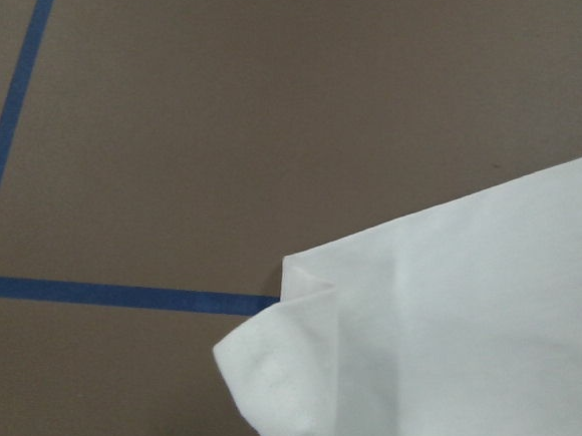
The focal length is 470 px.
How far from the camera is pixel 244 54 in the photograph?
0.262 metres

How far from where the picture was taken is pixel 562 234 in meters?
0.227

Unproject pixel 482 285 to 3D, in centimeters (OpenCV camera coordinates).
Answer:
(9.0, 3.2, 22.0)

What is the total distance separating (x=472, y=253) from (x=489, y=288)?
1.8cm

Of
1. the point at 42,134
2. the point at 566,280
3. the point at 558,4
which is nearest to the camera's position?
the point at 566,280

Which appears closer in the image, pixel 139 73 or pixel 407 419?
pixel 407 419

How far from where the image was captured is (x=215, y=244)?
228 mm

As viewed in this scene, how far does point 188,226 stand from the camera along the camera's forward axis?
0.231 metres

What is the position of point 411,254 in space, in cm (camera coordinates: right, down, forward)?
(5.8, 1.7, 22.5)

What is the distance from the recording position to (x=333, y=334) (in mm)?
188

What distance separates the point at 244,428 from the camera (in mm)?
202

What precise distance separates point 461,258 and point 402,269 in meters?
0.029

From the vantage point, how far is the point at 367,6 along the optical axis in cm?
27.1

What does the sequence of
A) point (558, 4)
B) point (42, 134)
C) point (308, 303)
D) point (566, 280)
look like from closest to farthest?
point (308, 303) → point (566, 280) → point (42, 134) → point (558, 4)

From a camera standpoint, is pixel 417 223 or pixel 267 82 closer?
pixel 417 223

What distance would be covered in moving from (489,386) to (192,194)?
16.6 centimetres

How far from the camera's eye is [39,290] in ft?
0.729

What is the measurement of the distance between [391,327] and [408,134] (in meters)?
0.100

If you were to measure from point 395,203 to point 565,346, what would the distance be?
10.0 centimetres

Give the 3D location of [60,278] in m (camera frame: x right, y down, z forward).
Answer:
(-0.111, 0.029, 0.224)

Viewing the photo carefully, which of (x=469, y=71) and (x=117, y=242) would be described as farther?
(x=469, y=71)

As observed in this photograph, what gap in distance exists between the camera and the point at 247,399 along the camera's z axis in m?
0.169

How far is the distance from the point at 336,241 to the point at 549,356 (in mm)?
109
